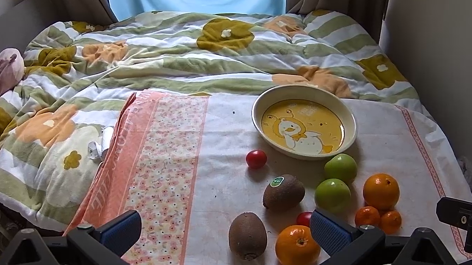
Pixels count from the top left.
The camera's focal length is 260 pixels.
If the orange seen at 381,190 is handed over to where the brown kiwi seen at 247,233 sits, which way does it travel in the image, right or left? Format: JSON
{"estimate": "left"}
If you edit the photo so the brown kiwi and the orange seen at 381,190 trade places, would the brown kiwi then be on the left or right of the orange seen at 381,190? Format: JSON
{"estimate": "right"}
Using the usual image convention with the origin at the top-left corner, which has a smaller row index: the orange seen at 381,190 or the brown kiwi? Format: JSON
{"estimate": "the orange"}
